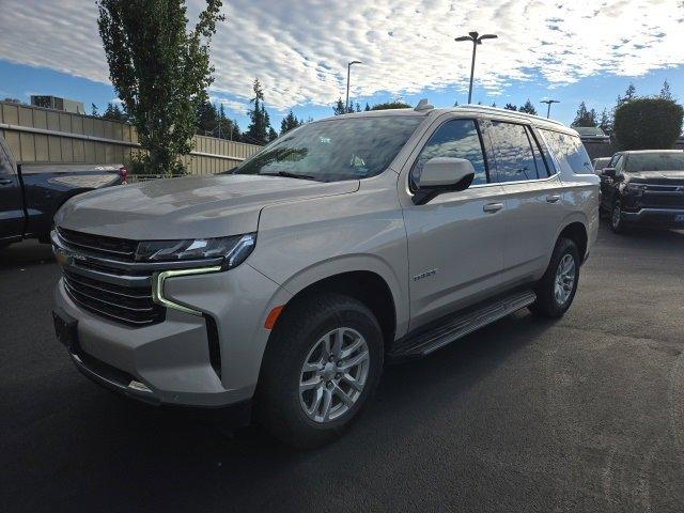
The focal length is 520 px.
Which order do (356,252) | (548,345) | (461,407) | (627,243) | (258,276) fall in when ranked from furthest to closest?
1. (627,243)
2. (548,345)
3. (461,407)
4. (356,252)
5. (258,276)

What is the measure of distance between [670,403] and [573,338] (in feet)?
4.22

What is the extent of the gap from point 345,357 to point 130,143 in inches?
612

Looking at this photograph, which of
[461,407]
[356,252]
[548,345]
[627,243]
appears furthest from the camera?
[627,243]

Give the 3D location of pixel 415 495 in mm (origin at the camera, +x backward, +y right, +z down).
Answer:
(-2492, 349, 1138)

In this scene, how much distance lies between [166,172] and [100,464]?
13.8 meters

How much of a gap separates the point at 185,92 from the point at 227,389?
14386 mm

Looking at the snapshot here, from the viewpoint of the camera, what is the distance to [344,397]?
2.89 meters

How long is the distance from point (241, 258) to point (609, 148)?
39218 millimetres

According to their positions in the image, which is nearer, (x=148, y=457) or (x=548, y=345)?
(x=148, y=457)

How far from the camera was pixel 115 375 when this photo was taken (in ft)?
8.02

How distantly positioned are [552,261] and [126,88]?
13.3 m

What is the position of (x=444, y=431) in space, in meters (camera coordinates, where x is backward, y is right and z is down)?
(-3.08, 0.60, 1.03)

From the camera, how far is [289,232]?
2506mm

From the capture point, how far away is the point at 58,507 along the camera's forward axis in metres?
2.35

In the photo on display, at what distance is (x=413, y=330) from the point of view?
3.39 m

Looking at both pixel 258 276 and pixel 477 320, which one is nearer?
pixel 258 276

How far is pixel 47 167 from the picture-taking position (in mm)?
7188

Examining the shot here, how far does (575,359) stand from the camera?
423 cm

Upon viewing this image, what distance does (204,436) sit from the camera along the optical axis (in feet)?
9.78

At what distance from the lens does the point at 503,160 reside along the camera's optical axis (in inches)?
167

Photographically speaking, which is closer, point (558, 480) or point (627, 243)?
point (558, 480)

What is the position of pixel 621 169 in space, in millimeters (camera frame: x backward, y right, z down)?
(-12031, 6427, -2003)
